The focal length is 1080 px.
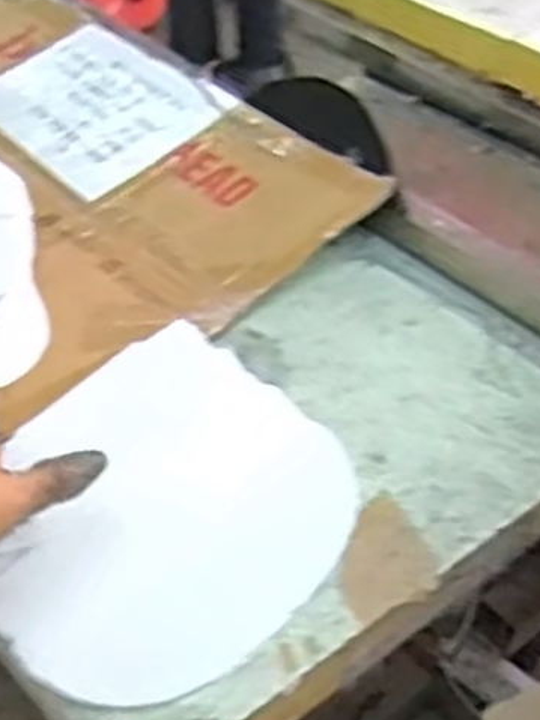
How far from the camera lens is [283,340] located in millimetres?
728

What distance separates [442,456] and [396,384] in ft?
0.230

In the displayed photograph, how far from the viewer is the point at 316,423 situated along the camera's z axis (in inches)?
26.03

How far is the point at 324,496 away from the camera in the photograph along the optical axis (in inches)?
24.33

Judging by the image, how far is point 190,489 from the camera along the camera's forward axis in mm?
612

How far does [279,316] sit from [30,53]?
0.419 metres

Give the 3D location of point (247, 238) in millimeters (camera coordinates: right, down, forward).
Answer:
(-17, -89, 795)

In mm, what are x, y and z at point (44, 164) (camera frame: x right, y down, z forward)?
(-184, -159, 885)

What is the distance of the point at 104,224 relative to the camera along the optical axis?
0.820 meters

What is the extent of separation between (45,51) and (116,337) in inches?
15.35

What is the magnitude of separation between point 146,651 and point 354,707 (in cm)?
77.8

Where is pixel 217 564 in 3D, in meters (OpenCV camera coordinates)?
(-0.028, 0.111, 0.577)

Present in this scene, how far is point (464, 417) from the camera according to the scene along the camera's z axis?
26.79 inches

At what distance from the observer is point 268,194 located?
32.18 inches

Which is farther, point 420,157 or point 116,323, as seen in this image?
point 420,157

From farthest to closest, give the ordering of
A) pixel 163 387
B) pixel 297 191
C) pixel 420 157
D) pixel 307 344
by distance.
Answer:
pixel 420 157 → pixel 297 191 → pixel 307 344 → pixel 163 387

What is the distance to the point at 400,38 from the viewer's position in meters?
1.017

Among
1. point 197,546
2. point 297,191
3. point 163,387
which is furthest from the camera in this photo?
point 297,191

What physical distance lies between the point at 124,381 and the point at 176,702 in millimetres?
217

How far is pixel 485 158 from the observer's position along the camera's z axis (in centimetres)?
90.1

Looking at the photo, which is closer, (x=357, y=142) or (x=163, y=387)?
(x=163, y=387)

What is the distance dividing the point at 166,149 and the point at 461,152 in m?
0.246

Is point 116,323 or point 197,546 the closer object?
point 197,546
